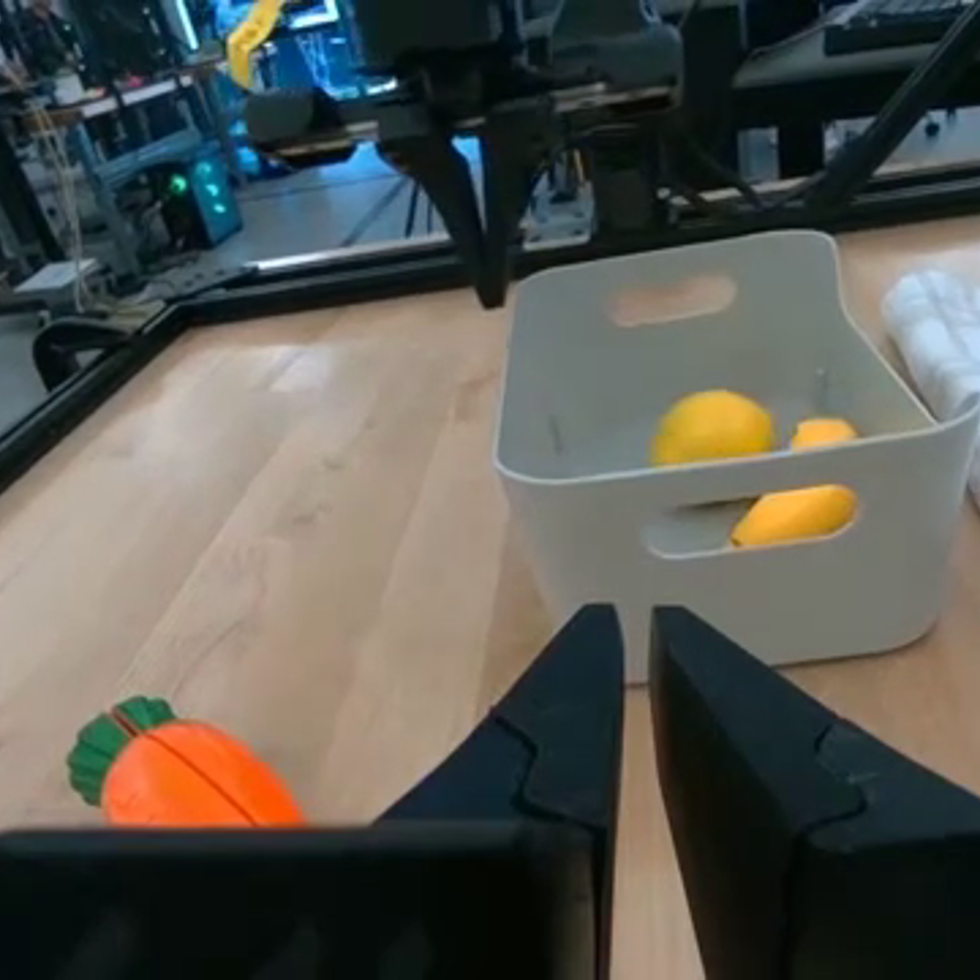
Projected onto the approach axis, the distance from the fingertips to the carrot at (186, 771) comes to 10.2 cm.
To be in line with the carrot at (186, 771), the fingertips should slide 11.3 cm left.
